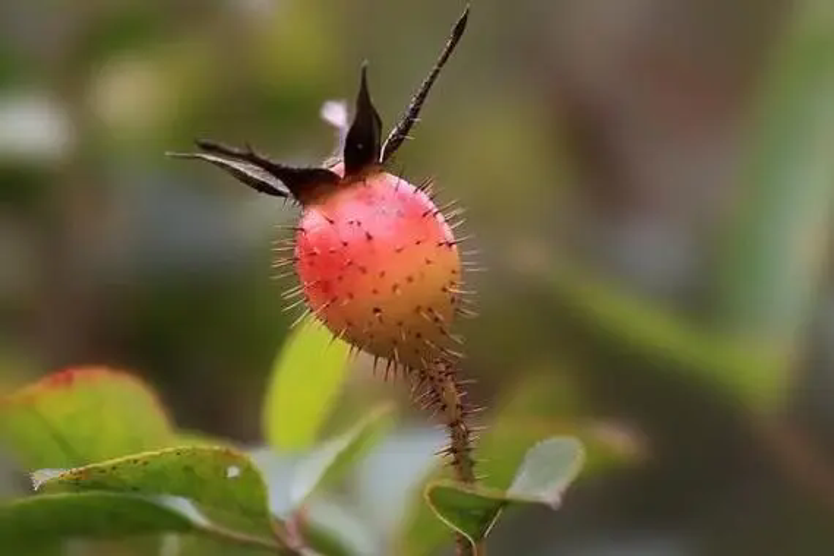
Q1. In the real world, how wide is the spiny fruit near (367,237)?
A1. about 1.2 cm

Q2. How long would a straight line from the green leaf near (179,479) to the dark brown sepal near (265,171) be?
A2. about 2.6 cm

